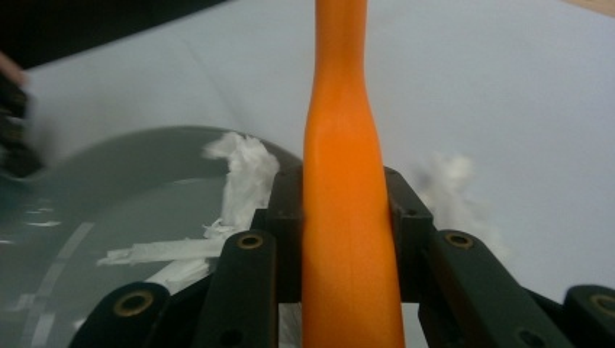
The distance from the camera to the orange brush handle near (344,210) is 3.2 in.
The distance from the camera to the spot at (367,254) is 3.0 in.
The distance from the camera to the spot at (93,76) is 11.1 in.
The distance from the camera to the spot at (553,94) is 8.1 in.
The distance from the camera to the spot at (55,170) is 8.5 in.
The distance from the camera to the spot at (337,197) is 3.3 in.
